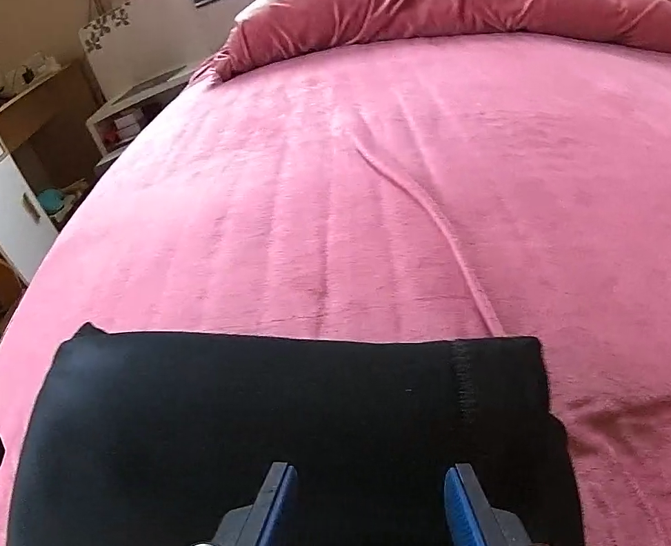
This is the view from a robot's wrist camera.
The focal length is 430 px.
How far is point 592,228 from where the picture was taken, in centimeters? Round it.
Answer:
About 29 centimeters
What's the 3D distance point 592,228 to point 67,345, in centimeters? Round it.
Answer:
About 39 centimeters
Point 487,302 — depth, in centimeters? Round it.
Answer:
About 26 centimeters
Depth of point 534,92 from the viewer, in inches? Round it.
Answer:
About 21 inches
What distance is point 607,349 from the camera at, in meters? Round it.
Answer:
About 0.21 meters
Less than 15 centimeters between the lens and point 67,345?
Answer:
No
